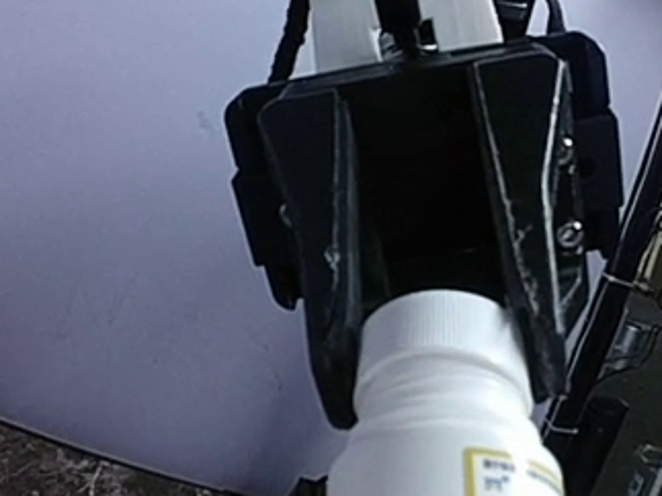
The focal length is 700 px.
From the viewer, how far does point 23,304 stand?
79.0 cm

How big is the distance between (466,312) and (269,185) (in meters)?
0.094

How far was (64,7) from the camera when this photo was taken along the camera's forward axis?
28.18 inches

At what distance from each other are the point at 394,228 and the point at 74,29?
662 mm

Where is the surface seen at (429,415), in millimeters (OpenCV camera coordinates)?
(12, 21, 88)

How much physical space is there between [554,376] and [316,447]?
2.530 ft

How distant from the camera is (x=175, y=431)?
83.3cm

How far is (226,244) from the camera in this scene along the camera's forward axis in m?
0.782

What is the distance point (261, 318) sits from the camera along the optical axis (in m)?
0.803

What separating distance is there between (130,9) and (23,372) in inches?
17.63

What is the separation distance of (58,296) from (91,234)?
0.087 metres

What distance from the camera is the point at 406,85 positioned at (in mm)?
159

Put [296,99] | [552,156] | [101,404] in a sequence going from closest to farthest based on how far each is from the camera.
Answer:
[552,156] → [296,99] → [101,404]

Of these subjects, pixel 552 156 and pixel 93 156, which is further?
pixel 93 156

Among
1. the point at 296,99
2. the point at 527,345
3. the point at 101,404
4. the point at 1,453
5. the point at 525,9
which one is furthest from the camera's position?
the point at 101,404

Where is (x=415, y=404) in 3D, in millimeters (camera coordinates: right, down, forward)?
(11, 21, 90)

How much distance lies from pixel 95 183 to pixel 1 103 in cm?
14.7

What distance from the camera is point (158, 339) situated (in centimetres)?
80.5

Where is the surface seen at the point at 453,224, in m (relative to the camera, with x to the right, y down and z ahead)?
(0.032, -0.006, 0.179)

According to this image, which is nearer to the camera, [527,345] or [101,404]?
[527,345]

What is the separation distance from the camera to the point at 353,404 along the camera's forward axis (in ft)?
0.357

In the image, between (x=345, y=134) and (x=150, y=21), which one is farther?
(x=150, y=21)

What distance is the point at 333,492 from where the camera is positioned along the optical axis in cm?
8.8
